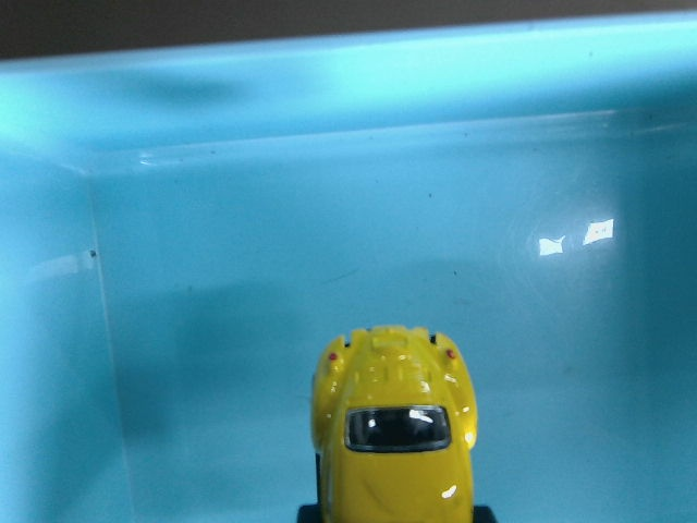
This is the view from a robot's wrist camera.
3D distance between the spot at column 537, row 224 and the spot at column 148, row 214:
18.6 cm.
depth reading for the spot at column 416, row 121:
23.3 cm.
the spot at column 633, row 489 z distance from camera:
26.1 cm.
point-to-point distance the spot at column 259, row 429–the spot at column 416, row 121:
16.6 cm.
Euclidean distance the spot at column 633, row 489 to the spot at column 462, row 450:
19.0 cm.
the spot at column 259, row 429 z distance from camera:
24.8 cm.
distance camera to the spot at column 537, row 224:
24.6 cm.
